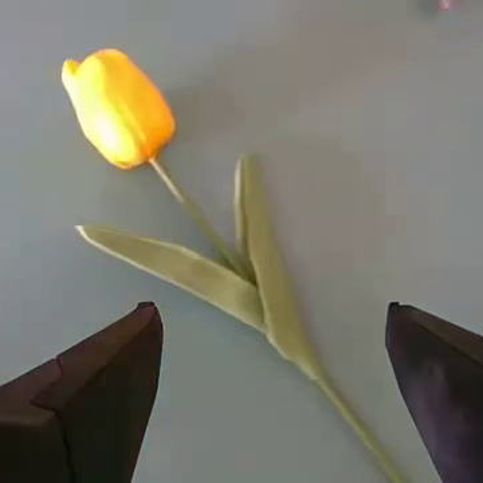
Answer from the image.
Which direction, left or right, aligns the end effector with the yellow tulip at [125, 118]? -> Left
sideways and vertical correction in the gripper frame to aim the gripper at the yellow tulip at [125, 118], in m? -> Left 0.054m; up 0.044m
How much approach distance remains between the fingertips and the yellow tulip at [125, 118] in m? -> About 0.076m
